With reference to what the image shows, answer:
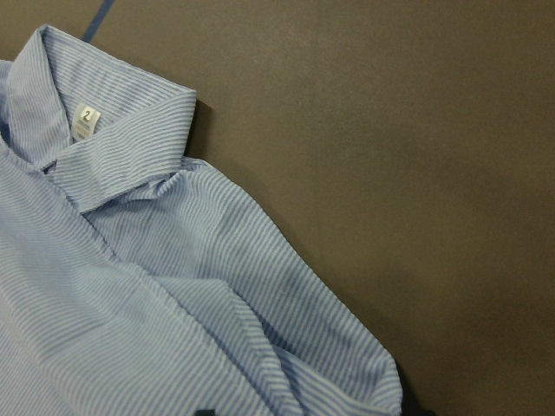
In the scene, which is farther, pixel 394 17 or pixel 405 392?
pixel 394 17

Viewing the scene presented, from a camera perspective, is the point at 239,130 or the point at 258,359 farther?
the point at 239,130

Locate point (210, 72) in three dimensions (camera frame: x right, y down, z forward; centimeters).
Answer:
(-3.9, -7.6, 22.6)

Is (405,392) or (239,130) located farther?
(239,130)

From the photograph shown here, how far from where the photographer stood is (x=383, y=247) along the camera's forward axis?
0.557 ft

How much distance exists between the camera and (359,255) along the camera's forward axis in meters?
0.174

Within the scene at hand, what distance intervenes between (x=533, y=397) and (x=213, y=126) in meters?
0.185

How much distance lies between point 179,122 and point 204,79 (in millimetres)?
40

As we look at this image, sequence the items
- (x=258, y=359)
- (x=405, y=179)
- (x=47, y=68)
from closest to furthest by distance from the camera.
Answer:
(x=258, y=359) < (x=405, y=179) < (x=47, y=68)

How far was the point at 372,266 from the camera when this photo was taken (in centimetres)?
17.0

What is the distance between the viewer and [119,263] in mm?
201

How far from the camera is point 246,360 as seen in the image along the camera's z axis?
149mm

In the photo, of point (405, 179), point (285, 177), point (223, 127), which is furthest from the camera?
point (223, 127)

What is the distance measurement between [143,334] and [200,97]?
0.433 ft

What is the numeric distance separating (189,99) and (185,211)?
58 millimetres

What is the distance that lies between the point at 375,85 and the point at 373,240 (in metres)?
0.071

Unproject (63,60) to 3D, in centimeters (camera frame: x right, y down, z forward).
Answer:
(-13.9, -9.5, 25.9)

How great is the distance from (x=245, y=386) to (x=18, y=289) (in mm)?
111

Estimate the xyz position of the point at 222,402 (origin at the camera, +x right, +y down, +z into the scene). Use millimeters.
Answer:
(-18, 64, 131)

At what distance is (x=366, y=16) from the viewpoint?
19.3 cm

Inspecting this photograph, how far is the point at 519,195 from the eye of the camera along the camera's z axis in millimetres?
152

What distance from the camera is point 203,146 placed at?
22.0cm

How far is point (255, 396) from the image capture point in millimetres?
135
